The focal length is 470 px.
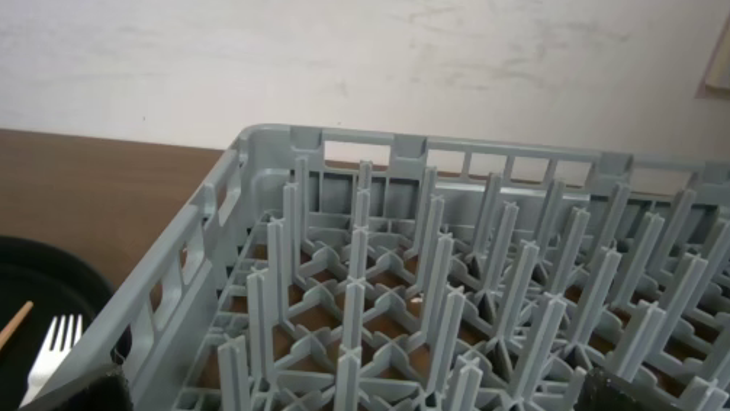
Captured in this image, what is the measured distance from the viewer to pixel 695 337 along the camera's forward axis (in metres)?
0.34

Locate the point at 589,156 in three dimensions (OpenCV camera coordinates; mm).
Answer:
(197, -43, 419)

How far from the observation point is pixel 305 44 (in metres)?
0.57

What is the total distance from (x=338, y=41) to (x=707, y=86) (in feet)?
1.43

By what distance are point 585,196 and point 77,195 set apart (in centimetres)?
51.6

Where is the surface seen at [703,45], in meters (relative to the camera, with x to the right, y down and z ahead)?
(0.382, -0.180, 0.542)

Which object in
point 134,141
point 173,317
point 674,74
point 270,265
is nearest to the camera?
point 173,317

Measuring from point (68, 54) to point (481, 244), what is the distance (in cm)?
56.4

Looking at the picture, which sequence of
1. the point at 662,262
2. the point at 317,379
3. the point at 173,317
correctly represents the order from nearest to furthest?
1. the point at 173,317
2. the point at 317,379
3. the point at 662,262

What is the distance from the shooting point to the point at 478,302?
0.37 m

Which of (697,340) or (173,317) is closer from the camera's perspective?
(173,317)

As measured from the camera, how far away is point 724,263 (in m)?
0.43

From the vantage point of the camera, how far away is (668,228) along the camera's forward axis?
0.42 meters

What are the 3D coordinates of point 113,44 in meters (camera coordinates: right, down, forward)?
(-0.317, -0.203, 0.587)

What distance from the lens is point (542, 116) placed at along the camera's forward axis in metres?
0.59

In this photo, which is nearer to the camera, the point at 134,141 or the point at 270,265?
the point at 270,265

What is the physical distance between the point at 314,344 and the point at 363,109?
0.37 metres

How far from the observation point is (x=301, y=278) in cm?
37.3

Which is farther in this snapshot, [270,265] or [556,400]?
[270,265]

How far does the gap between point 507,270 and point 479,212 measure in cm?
5.7

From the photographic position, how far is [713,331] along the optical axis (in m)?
0.35

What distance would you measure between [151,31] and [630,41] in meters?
0.57

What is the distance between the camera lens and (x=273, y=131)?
433 mm
